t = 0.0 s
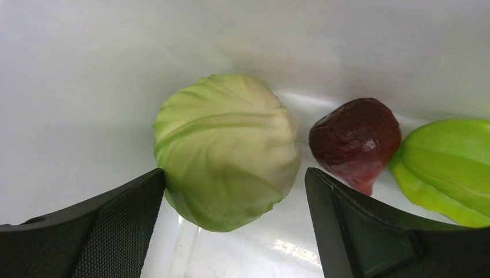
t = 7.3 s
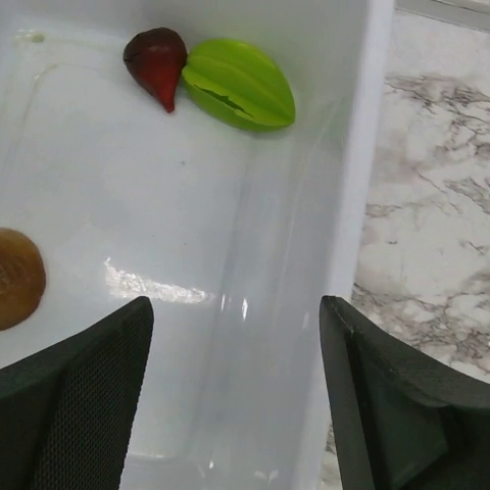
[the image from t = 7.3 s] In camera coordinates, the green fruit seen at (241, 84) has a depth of 347 millimetres.
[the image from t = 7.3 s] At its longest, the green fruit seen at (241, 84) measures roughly 95 millimetres.
